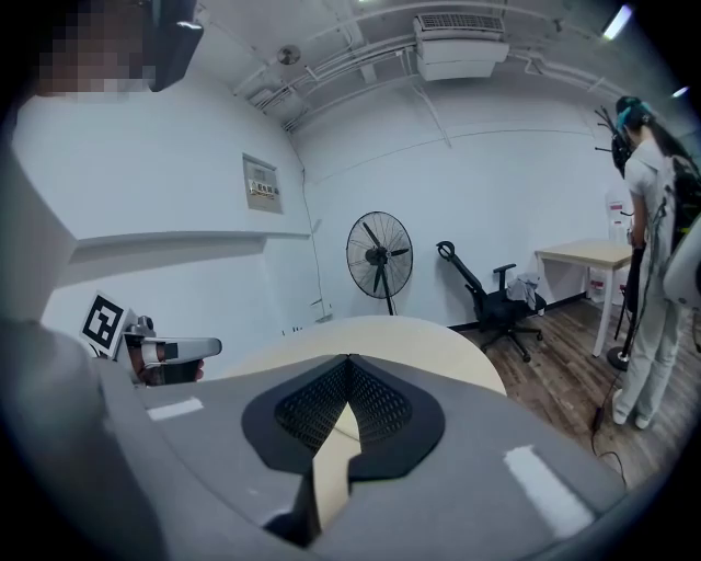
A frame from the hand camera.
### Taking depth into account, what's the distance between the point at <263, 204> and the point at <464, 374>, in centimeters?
169.5 centimeters.

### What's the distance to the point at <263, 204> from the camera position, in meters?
1.315 meters.

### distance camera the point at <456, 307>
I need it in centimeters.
161.4 centimeters.

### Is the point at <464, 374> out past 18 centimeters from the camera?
Yes.

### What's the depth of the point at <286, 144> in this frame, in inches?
66.2 inches.

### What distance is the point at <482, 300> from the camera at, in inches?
45.1 inches.

